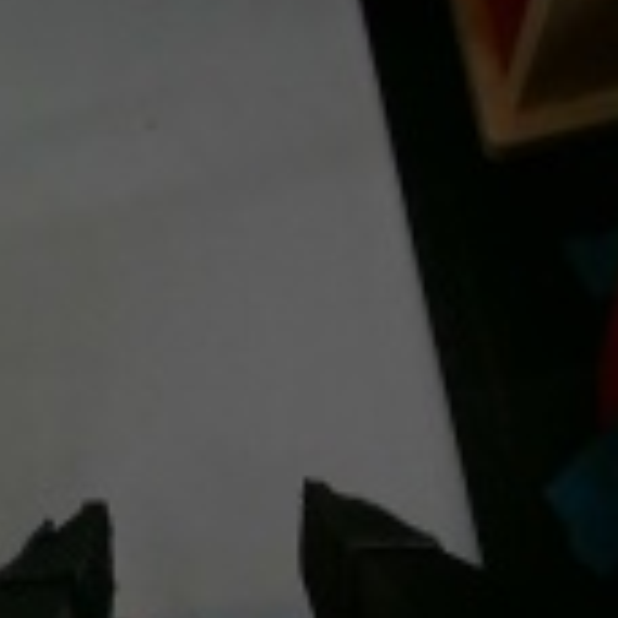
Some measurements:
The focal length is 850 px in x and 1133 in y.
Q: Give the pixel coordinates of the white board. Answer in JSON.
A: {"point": [18, 284]}
